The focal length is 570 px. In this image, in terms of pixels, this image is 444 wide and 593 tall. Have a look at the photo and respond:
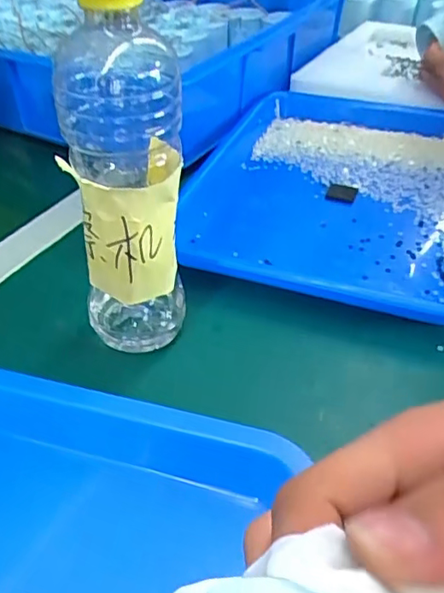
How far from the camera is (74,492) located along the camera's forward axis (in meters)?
0.306

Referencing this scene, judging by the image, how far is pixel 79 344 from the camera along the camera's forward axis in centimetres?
39.7

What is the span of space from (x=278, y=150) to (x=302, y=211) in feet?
0.363

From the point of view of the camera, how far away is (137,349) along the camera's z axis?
0.383 metres

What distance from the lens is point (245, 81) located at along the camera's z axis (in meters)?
0.636

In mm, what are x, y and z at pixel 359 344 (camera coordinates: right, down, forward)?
(96, 34, 405)

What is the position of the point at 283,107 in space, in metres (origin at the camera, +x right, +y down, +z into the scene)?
(0.068, -0.212, 0.675)

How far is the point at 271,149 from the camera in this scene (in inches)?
24.00

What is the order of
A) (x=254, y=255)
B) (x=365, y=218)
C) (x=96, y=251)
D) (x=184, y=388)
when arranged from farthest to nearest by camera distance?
(x=365, y=218) → (x=254, y=255) → (x=184, y=388) → (x=96, y=251)

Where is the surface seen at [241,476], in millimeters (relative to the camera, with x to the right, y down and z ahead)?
(10, 94, 293)

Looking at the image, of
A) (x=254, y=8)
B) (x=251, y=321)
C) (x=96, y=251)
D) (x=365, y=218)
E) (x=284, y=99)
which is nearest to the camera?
(x=96, y=251)

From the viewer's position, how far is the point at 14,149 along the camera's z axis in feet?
2.176

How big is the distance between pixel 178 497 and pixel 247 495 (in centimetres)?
3.8

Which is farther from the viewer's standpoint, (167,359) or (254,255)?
(254,255)

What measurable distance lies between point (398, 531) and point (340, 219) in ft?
1.318

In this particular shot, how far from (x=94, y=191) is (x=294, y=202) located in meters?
0.277

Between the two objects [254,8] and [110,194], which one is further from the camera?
[254,8]

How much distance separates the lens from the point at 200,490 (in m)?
0.299

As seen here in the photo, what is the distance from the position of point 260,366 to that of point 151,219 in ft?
0.423

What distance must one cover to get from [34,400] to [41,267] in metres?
0.145

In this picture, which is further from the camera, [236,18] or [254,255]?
[236,18]

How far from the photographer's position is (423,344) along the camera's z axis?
0.402 m

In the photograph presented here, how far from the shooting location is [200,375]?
0.377 meters
